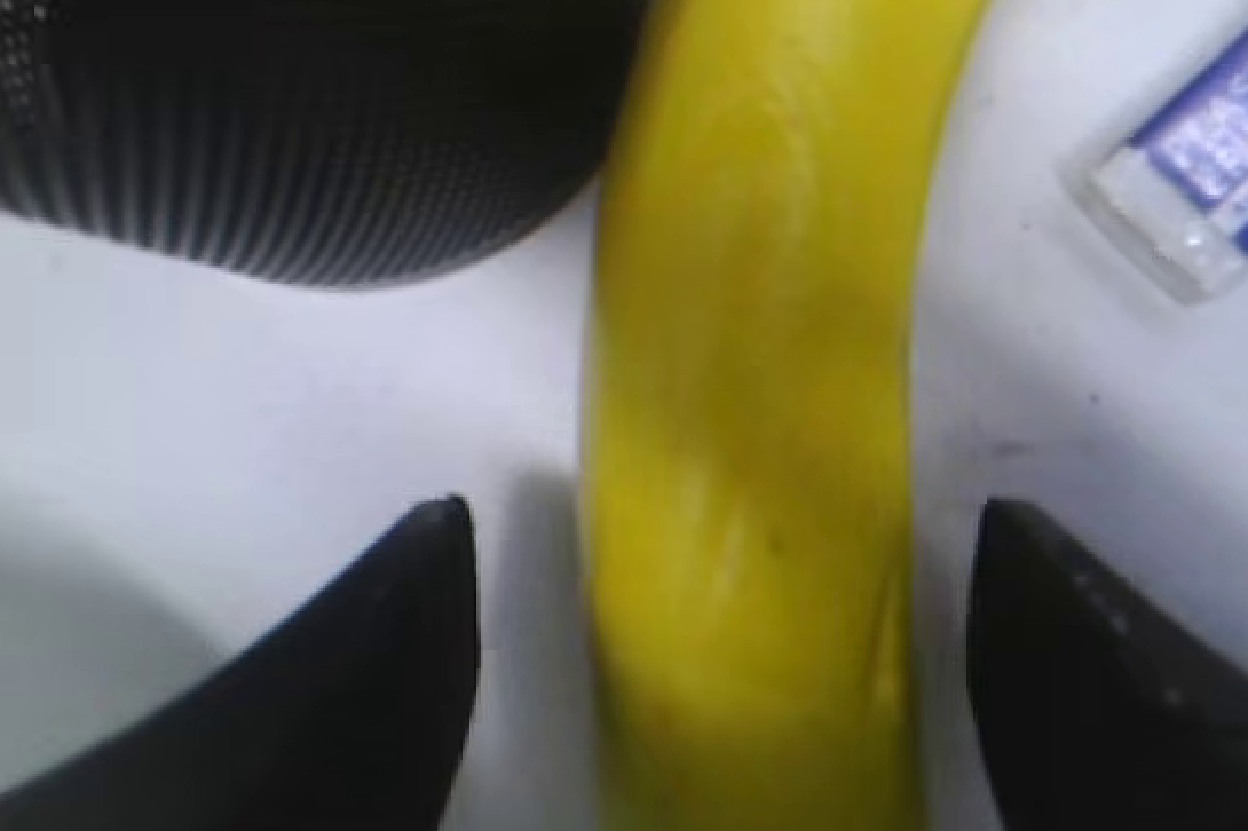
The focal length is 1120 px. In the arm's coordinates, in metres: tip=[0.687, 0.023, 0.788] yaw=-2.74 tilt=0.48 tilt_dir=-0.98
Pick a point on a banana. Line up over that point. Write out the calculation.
Banana: pixel (763, 346)
Spot straight below the gripper: (720, 611)
Offset right in the picture: about 0.005 m
Offset up in the picture: about 0.027 m
Picture right, in the arm's axes = (cos(yaw), sin(yaw)) = (cos(-2.74), sin(-2.74)) = (-0.920, -0.391)
Picture up, in the arm's axes = (-sin(yaw), cos(yaw)) = (0.391, -0.920)
Move = offset right * picture right + offset up * picture up = 0.005 * (-0.920, -0.391) + 0.027 * (0.391, -0.920) = (0.006, -0.027) m
Target = tip + move = (0.687, 0.023) + (0.006, -0.027) = (0.693, -0.004) m
Length of the move = sqrt(0.006^2 + (-0.027)^2) = 0.028 m
Lined up before moving (within 0.02 m)? 0.028 >= 0.02, so no
